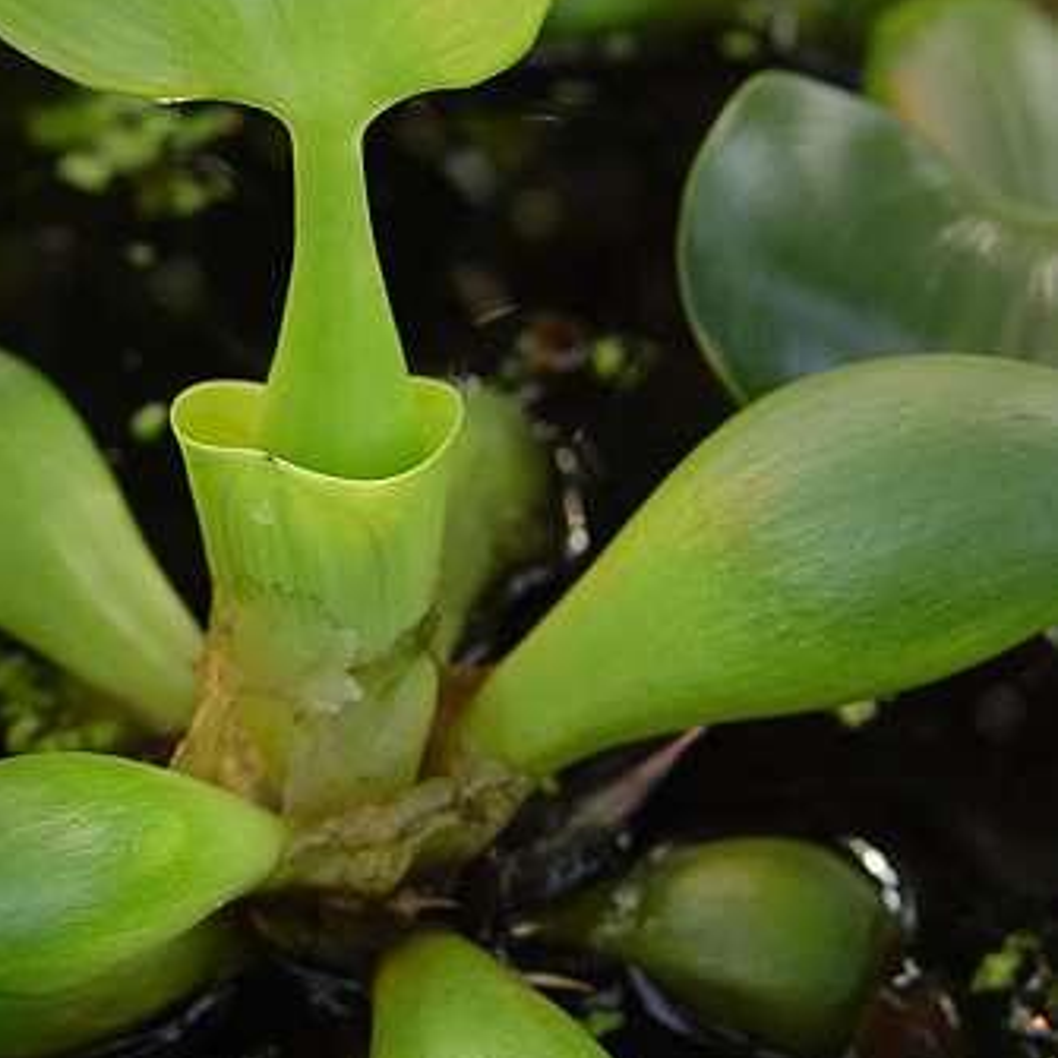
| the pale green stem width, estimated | 0.4 inches |
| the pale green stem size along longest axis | 1.2 inches |
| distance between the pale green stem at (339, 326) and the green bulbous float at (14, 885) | 2.3 inches |
